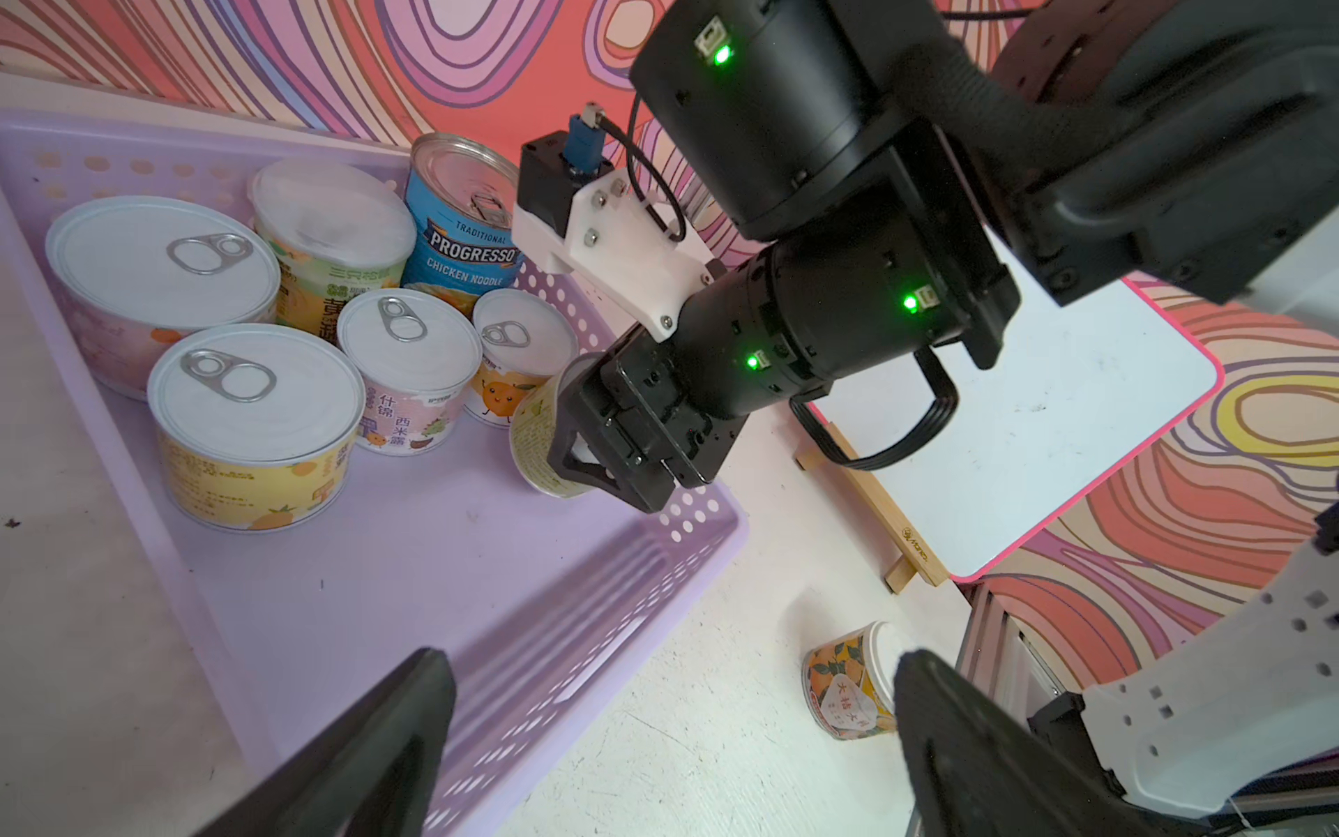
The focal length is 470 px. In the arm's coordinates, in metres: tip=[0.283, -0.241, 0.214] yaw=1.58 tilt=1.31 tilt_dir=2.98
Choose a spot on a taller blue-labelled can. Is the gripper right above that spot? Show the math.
Taller blue-labelled can: at (462, 263)
Where the gripper would land: (489, 778)
Offset right in the image ≈ -0.088 m
Offset up in the image ≈ 0.246 m
Image right, in the arm's axes = (cos(yaw), sin(yaw)) = (cos(1.58), sin(1.58)) = (-0.009, 1.000)
Image up, in the arm's axes = (-sin(yaw), cos(yaw)) = (-1.000, -0.009)
Move = offset right × image right + offset up × image up = -0.088 × (-0.009, 1.000) + 0.246 × (-1.000, -0.009) = (-0.245, -0.090) m
New position = tip + move = (0.283, -0.241) + (-0.245, -0.090) = (0.038, -0.331) m
Distance to move = √((-0.245)² + (-0.090)²) = 0.261 m
Lined up (within 0.02 m)? 0.261 ≥ 0.02, so no
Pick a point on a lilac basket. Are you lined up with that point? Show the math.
Lilac basket: at (551, 588)
Where the gripper would land: (489, 778)
Offset right in the image ≈ 0.035 m
Offset up in the image ≈ 0.106 m
Image right, in the arm's axes = (cos(yaw), sin(yaw)) = (cos(1.58), sin(1.58)) = (-0.009, 1.000)
Image up, in the arm's axes = (-sin(yaw), cos(yaw)) = (-1.000, -0.009)
Move = offset right × image right + offset up × image up = 0.035 × (-0.009, 1.000) + 0.106 × (-1.000, -0.009) = (-0.106, 0.034) m
New position = tip + move = (0.283, -0.241) + (-0.106, 0.034) = (0.177, -0.207) m
Distance to move = √((-0.106)² + 0.034²) = 0.111 m
Lined up (within 0.02 m)? 0.111 ≥ 0.02, so no
